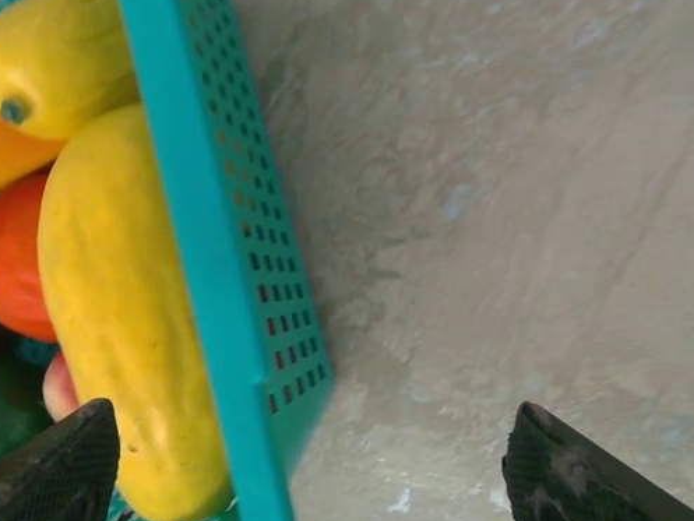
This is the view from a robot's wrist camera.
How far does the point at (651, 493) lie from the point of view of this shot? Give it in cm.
about 6.7 cm
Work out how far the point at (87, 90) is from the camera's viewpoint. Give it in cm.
about 15.0 cm
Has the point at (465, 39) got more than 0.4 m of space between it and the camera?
no
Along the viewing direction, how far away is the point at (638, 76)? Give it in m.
about 0.180 m
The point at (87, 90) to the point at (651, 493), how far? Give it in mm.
about 157 mm
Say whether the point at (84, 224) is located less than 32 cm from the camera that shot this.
yes
